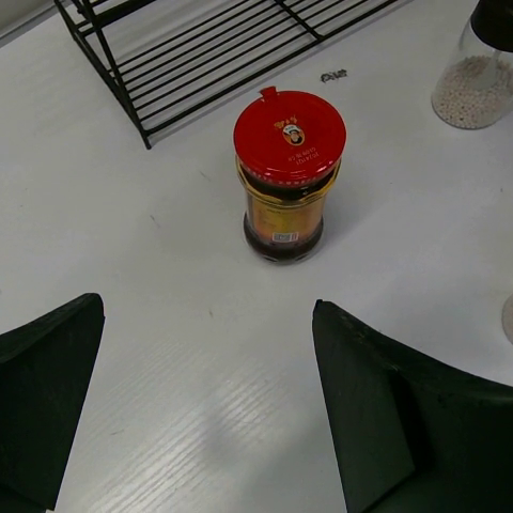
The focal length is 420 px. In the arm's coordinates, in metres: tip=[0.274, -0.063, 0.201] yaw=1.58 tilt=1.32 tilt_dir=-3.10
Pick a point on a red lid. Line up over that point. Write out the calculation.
Red lid: pixel (290, 134)
Going straight down, the gripper lands at: (243, 385)
Offset right in the picture: about 0.038 m
Offset up in the picture: about 0.122 m
Picture right, in the arm's axes = (cos(yaw), sin(yaw)) = (cos(1.58), sin(1.58)) = (-0.009, 1.000)
Picture up, in the arm's axes = (-sin(yaw), cos(yaw)) = (-1.000, -0.009)
Move = offset right * picture right + offset up * picture up = 0.038 * (-0.009, 1.000) + 0.122 * (-1.000, -0.009) = (-0.122, 0.037) m
New position = tip + move = (0.274, -0.063) + (-0.122, 0.037) = (0.152, -0.026) m
Length of the move = sqrt((-0.122)^2 + 0.037^2) = 0.127 m
Already lined up (within 0.02 m)? 0.127 >= 0.02, so no
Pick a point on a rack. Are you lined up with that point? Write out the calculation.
Rack: pixel (204, 48)
Going straight down, the gripper lands at: (243, 385)
Offset right in the picture: about -0.038 m
Offset up in the picture: about 0.361 m
Picture right, in the arm's axes = (cos(yaw), sin(yaw)) = (cos(1.58), sin(1.58)) = (-0.009, 1.000)
Picture up, in the arm's axes = (-sin(yaw), cos(yaw)) = (-1.000, -0.009)
Move = offset right * picture right + offset up * picture up = -0.038 * (-0.009, 1.000) + 0.361 * (-1.000, -0.009) = (-0.361, -0.041) m
New position = tip + move = (0.274, -0.063) + (-0.361, -0.041) = (-0.087, -0.104) m
Length of the move = sqrt((-0.361)^2 + (-0.041)^2) = 0.363 m
Lined up (within 0.02 m)? 0.363 >= 0.02, so no
